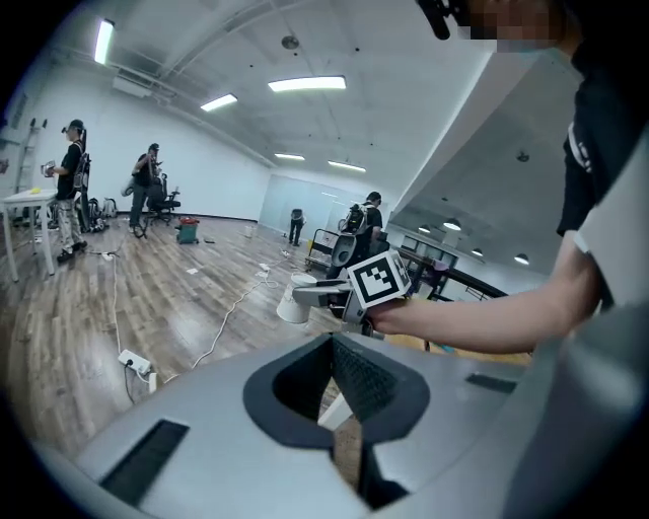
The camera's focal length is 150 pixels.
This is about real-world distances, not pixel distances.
How much distance lies between point (238, 199) and point (290, 260), point to point? No need to be exact.
4.2 m

What's the additional depth of point (238, 199) compared with point (395, 140)? No need to be exact.
2.1 m

Could you estimate how far point (262, 300) is from the camera? No need to be exact.
1.6 m

